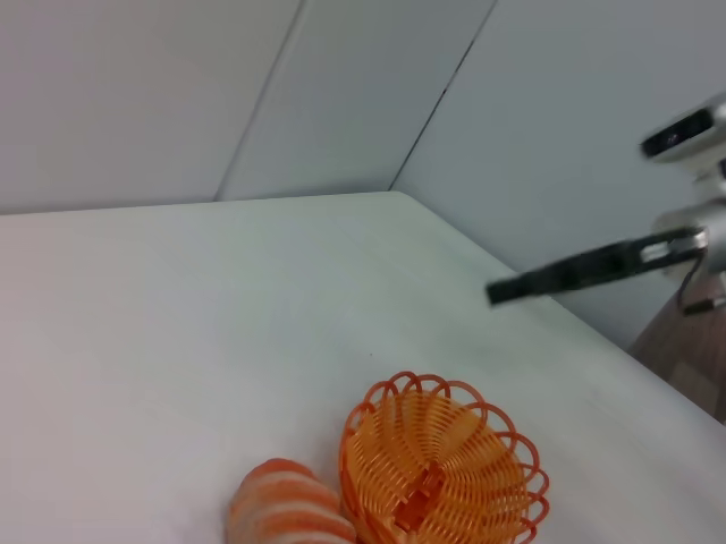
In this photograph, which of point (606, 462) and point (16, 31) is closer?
point (16, 31)

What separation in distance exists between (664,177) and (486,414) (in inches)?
18.88

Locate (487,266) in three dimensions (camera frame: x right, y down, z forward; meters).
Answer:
(0.170, -0.011, 0.895)

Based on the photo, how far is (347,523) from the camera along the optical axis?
1.131 feet

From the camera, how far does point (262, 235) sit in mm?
649

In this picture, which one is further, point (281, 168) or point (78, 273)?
point (281, 168)

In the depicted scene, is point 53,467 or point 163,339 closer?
point 53,467

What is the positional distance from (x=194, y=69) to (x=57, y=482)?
323 millimetres

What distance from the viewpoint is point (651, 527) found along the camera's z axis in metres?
0.547

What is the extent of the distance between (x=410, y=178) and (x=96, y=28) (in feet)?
1.971

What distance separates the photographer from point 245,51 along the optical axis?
1.826 feet

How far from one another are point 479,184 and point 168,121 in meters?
0.507

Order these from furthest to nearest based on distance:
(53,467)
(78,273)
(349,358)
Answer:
(349,358) > (78,273) > (53,467)

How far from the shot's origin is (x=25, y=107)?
43.4 cm

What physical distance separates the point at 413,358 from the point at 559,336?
0.949 ft

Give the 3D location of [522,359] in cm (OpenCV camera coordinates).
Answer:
(16.8, 8.6, 69.9)

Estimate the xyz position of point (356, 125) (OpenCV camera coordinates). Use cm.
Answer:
(0.1, -17.0, 78.3)

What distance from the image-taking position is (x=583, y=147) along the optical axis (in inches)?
33.79

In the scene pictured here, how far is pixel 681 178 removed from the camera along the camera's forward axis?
0.812m

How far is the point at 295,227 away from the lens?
703 millimetres

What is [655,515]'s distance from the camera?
22.24 inches

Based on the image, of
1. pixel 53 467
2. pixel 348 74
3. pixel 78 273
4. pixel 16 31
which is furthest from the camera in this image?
pixel 348 74

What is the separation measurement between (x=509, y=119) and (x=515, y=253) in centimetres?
17.6
